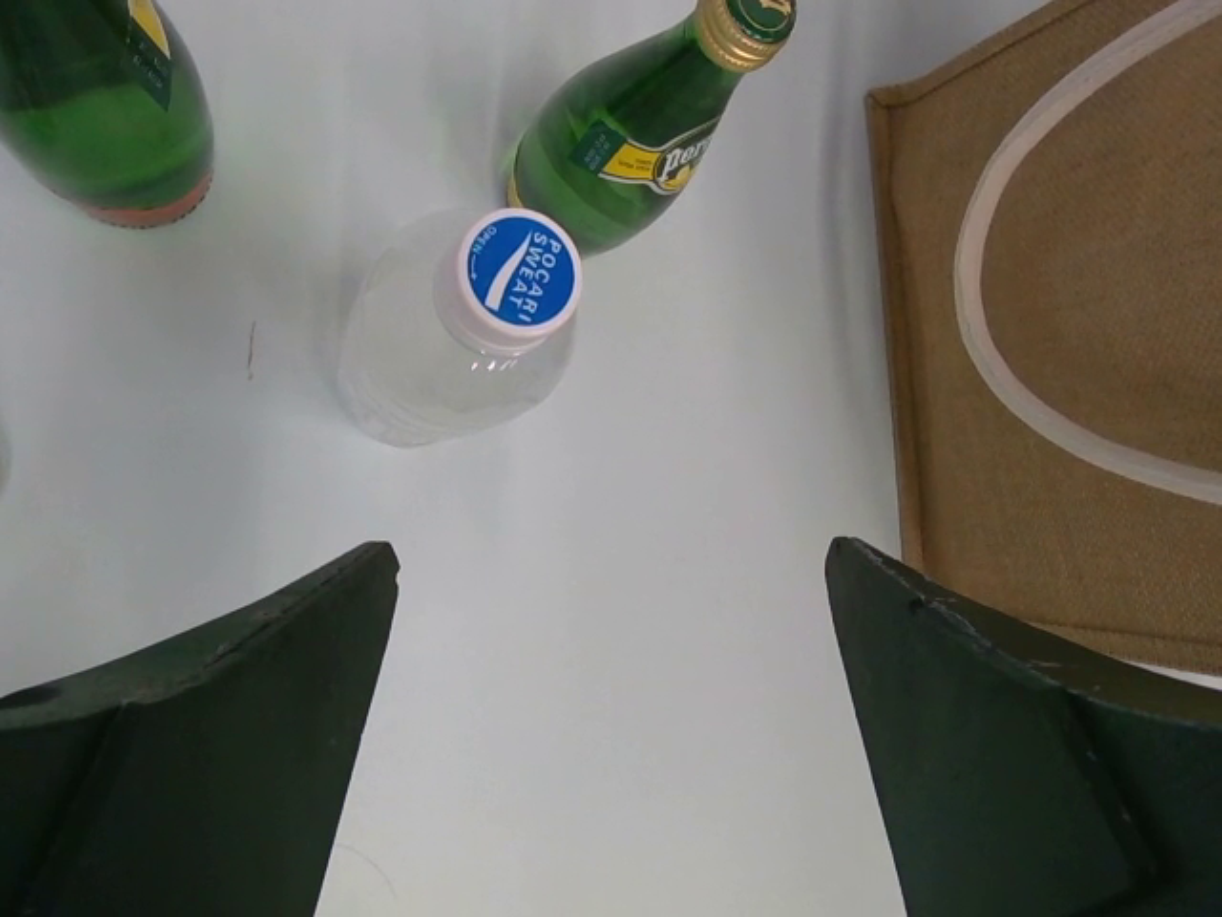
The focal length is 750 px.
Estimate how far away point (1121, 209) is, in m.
0.324
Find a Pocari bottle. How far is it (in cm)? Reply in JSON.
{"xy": [461, 325], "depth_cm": 17.2}
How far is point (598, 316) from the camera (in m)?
0.394
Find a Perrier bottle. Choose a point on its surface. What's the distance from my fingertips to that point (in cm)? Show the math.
Where the fingertips would meet: at (608, 553), depth: about 14.9 cm
Perrier bottle: at (608, 153), depth: about 28.0 cm
Forward = object depth - fingertip depth = 28.0 - 14.9 = 13.1 cm
Right of the fingertips: about -0.2 cm
Down from the fingertips: about -13.5 cm
Straight-line distance = sqrt(forward^2 + right^2 + down^2) = sqrt(13.1^2 + (-0.2)^2 + (-13.5)^2) = 18.8 cm
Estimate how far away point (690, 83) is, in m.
0.245
